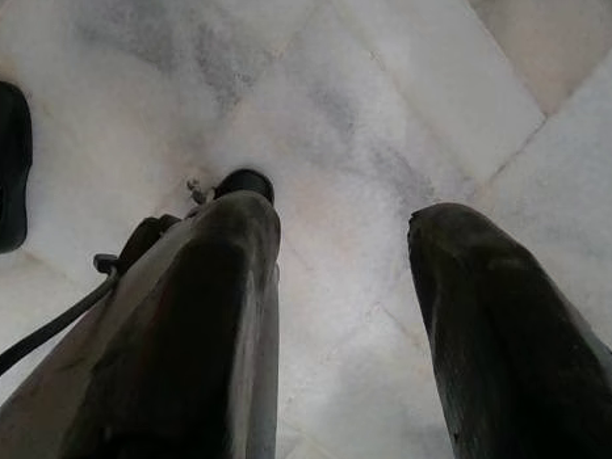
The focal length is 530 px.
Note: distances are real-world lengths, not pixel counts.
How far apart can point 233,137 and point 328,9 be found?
0.189m

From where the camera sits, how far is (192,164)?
634 mm

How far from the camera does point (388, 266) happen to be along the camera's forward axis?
2.206ft

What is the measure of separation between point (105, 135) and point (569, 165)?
575 mm

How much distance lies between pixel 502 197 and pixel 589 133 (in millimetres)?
135

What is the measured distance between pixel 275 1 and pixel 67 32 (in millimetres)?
245

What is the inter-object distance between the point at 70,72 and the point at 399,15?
39.7cm

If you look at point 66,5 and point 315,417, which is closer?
point 66,5

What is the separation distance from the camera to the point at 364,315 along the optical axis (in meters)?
0.684

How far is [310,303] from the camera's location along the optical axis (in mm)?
677

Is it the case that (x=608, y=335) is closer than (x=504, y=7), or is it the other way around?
(x=504, y=7)

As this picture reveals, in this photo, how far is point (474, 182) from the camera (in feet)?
2.152

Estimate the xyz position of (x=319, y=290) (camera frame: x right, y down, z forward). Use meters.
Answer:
(0.017, 0.076, 0.674)

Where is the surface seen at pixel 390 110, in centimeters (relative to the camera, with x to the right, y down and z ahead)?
(10.3, -14.6, 63.3)

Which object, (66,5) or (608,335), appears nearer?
(66,5)

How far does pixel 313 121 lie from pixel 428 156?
0.491 ft

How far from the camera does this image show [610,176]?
26.19 inches

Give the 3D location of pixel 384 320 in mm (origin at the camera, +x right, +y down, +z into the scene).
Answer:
(100, 116, 687)

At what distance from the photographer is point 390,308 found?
68.4 centimetres

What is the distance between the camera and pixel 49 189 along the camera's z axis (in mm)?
633

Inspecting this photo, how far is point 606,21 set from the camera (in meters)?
0.626
